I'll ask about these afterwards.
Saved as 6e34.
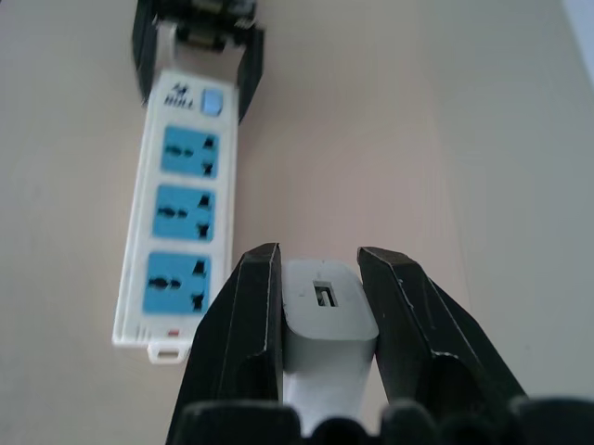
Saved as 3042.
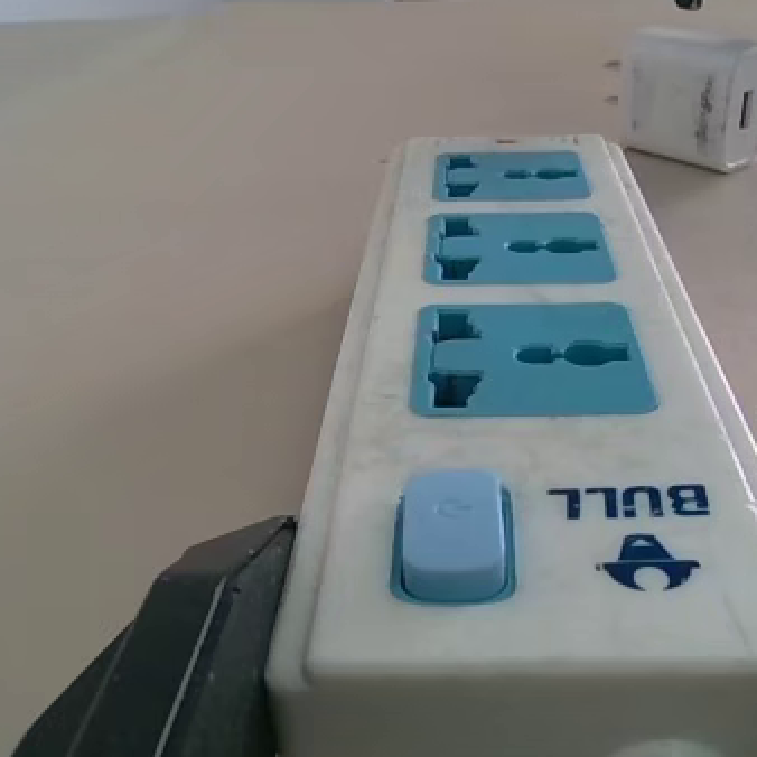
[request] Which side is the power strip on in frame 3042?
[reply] Right.
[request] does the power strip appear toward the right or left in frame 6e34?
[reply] Left.
